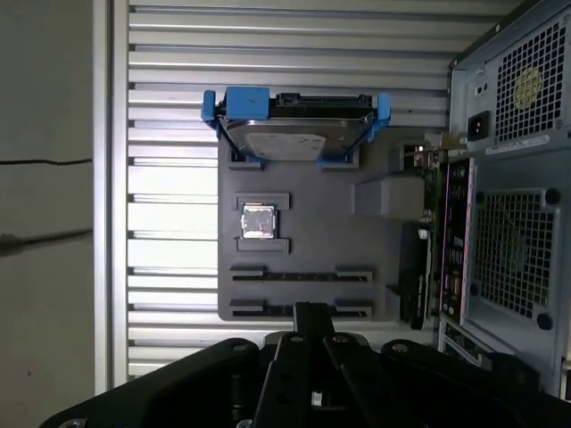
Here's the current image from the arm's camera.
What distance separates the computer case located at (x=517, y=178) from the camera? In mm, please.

It's about 261 millimetres away.

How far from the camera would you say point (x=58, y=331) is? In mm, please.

It's 1217 millimetres away.

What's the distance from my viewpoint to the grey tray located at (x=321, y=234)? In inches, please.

Looks like 14.7 inches.

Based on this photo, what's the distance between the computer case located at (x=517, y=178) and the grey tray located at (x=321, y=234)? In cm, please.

Roughly 18.2 centimetres in a straight line.

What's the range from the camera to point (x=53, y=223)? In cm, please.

Approximately 119.6 centimetres.

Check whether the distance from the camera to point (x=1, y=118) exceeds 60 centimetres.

Yes.

